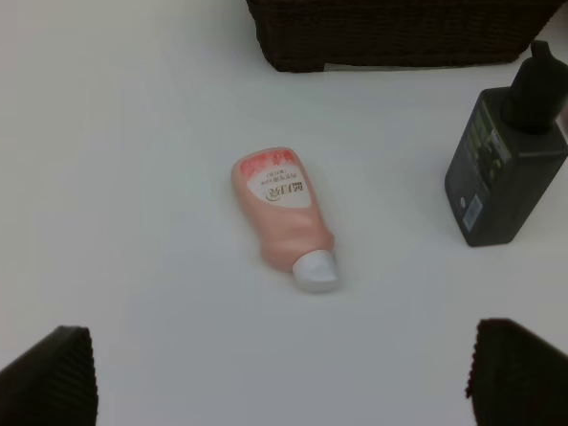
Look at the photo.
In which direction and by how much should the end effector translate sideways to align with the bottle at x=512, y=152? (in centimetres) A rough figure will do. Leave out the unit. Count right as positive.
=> 14
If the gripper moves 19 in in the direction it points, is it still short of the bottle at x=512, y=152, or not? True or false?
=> False.
